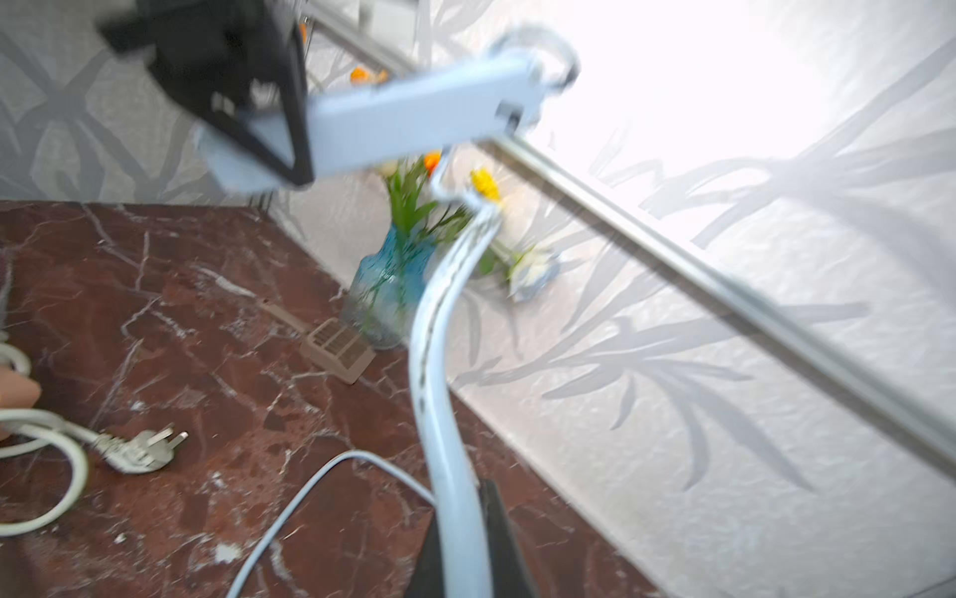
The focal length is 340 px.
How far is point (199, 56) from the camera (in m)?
0.15
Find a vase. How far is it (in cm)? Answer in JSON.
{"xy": [386, 289], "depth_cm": 56.6}
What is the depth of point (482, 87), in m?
0.23
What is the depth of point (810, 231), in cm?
39.6
